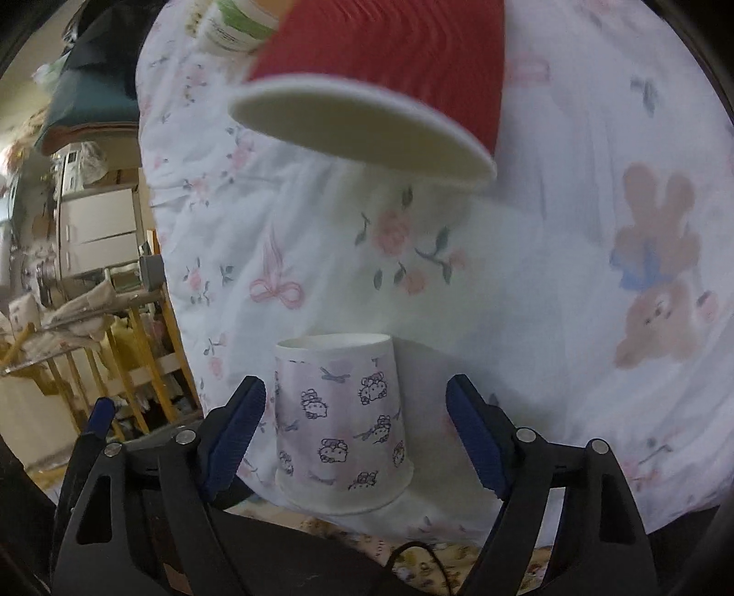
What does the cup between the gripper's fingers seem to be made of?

It seems to be made of paper.

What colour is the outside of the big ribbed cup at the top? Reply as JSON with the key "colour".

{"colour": "red"}

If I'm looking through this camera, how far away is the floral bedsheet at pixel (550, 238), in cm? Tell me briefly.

From the lens, the floral bedsheet at pixel (550, 238) is about 8.5 cm away.

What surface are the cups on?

A white cloth with flowers and teddy bears

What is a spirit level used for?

It is used to check whether a surface is level or upright.

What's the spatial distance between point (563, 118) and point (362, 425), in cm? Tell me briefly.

Measured in 3D, the distance from point (563, 118) to point (362, 425) is 14.3 cm.

